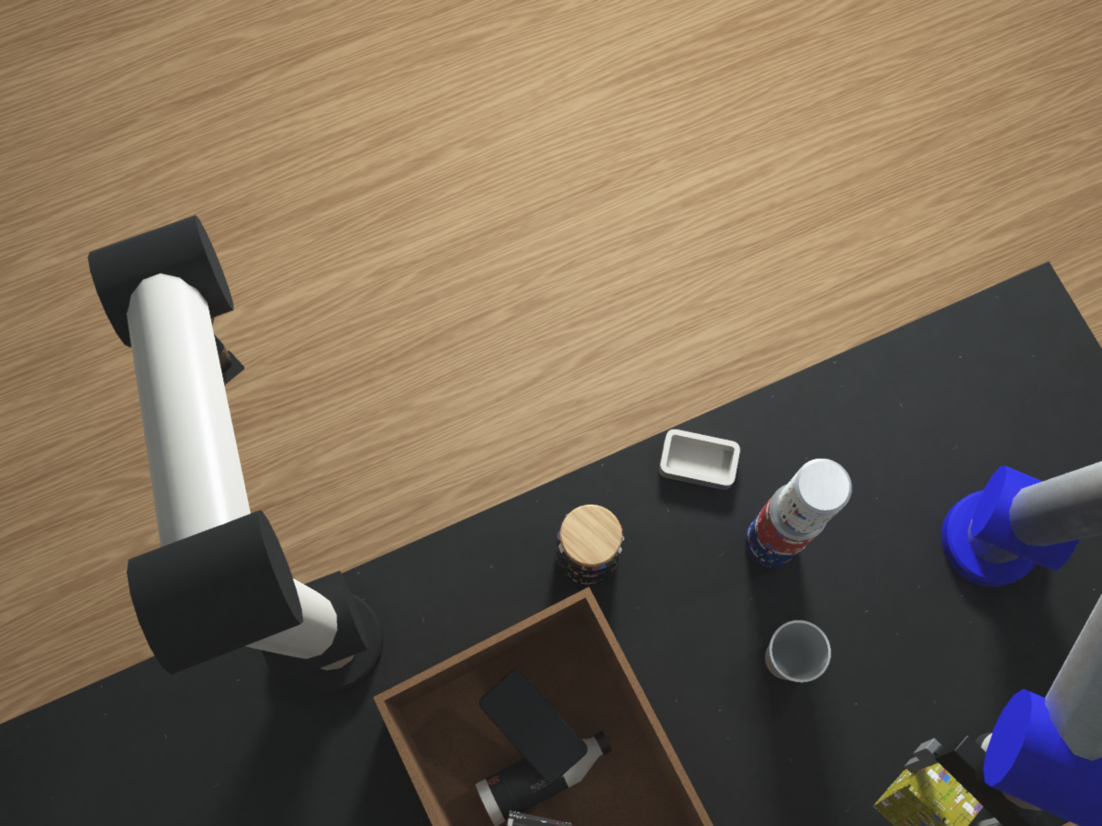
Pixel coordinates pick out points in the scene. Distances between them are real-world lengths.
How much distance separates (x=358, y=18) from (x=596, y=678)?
1.984 m

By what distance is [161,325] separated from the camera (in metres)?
1.231

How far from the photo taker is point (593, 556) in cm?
164.3

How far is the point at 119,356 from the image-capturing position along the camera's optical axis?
113.08 inches

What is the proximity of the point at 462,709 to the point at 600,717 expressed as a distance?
18.7 centimetres

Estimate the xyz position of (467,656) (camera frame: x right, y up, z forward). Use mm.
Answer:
(-103, -303, 1587)

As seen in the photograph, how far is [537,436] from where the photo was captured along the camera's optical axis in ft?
9.271

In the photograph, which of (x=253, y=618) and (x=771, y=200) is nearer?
(x=253, y=618)

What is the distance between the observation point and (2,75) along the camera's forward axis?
3.069 metres

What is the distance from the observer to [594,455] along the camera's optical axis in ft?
9.233

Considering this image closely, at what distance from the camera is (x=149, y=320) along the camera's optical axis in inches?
48.71

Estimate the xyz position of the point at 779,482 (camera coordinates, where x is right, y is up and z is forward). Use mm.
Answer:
(326, -99, 1825)

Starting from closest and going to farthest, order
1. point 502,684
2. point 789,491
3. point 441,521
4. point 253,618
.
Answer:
point 253,618 < point 789,491 < point 502,684 < point 441,521

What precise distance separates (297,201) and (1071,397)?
71.50 inches

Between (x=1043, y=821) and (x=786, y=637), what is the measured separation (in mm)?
412

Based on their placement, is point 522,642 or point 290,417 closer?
point 522,642

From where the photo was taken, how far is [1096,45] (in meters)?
3.110
